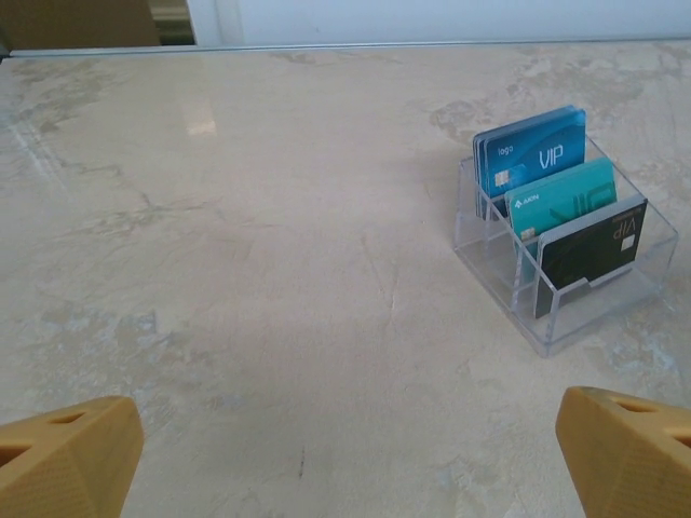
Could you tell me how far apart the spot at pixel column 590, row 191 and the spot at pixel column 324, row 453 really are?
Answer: 231 millimetres.
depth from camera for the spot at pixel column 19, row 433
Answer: 74 millimetres.
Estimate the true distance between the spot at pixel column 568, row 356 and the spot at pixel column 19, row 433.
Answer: 269 millimetres.
